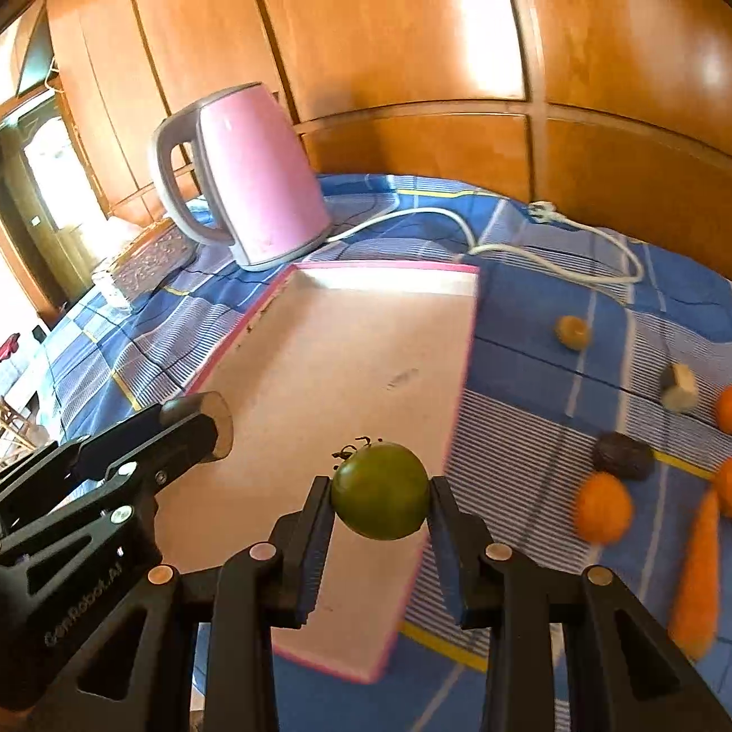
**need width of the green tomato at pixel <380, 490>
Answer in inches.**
About 1.3in.

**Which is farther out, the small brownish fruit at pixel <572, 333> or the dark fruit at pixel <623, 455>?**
I'd go with the small brownish fruit.

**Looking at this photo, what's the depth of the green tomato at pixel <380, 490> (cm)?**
Roughly 10.7cm from the viewpoint.

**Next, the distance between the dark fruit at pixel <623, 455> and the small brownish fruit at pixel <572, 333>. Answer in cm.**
I'd say 11.5cm.

